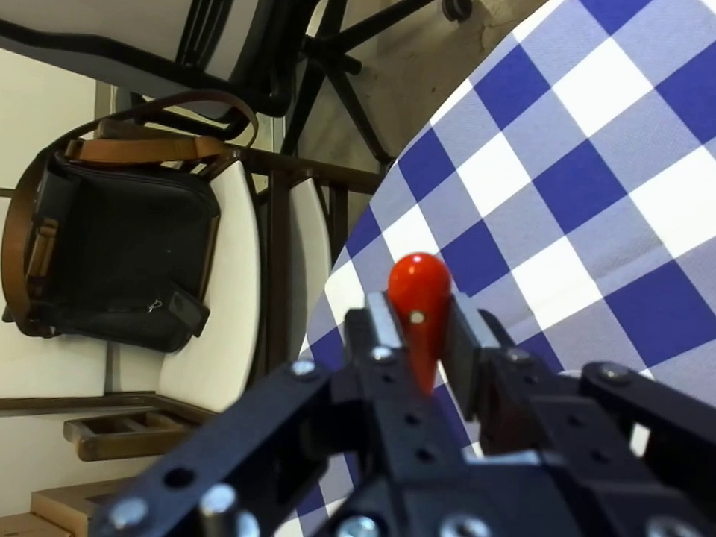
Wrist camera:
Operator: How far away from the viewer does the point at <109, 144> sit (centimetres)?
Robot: 83.1 cm
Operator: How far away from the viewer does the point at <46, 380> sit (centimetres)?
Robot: 100.5 cm
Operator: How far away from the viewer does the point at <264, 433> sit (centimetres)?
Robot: 9.7 cm
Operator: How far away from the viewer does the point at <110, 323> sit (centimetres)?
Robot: 97.1 cm
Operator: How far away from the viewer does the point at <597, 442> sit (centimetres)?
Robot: 9.7 cm
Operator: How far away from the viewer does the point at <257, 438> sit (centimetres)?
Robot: 9.6 cm
